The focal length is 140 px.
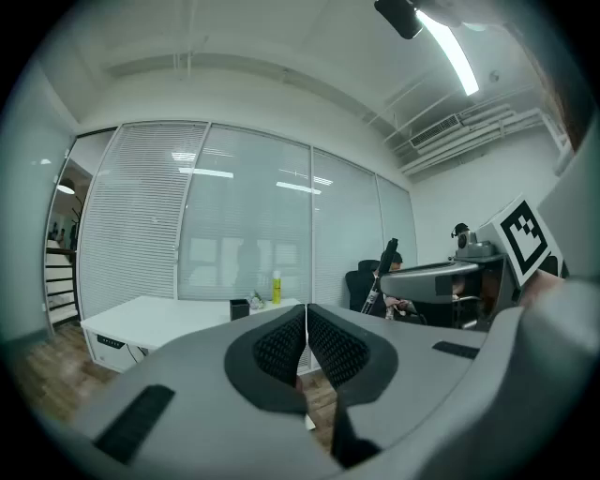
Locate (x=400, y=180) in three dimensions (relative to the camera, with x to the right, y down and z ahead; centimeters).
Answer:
(188.6, -110.5, 226.7)

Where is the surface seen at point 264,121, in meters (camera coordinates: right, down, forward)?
(-0.401, -1.277, 1.259)

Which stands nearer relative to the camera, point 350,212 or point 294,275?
point 294,275

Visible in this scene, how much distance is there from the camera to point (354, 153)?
5.841ft

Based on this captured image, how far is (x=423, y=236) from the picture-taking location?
7.005ft

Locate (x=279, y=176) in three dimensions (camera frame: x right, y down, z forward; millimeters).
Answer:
(-203, -573, 1244)

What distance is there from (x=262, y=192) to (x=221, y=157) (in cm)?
49.1

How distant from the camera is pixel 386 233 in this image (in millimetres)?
1802

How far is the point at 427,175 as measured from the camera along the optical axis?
214.6cm

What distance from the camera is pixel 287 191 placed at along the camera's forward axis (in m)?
1.256

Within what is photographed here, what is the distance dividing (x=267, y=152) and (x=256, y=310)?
4.441ft

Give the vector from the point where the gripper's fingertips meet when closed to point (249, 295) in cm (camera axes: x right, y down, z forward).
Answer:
(-35.7, 33.5, 77.4)

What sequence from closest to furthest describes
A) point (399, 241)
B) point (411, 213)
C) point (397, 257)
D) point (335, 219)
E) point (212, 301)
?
point (212, 301), point (397, 257), point (335, 219), point (399, 241), point (411, 213)

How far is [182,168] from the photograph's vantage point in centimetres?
88.5

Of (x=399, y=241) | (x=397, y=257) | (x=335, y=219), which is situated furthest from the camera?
(x=399, y=241)

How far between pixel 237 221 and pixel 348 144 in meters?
1.818

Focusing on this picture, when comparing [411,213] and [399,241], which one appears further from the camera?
[411,213]

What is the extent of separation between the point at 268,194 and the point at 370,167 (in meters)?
1.652

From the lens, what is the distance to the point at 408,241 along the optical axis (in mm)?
2060

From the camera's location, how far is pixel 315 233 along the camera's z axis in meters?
1.315

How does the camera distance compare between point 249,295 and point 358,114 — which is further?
point 358,114

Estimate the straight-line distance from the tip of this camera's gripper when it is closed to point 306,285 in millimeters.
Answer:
1163

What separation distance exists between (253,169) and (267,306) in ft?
3.687

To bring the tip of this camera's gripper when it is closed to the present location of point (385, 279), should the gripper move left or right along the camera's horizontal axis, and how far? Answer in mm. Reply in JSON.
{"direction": "right", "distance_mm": 88}

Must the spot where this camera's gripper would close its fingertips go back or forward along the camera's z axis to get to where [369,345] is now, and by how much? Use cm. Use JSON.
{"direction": "back", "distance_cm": 5.8}

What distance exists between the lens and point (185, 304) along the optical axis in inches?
28.31

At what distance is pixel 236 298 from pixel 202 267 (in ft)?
1.127
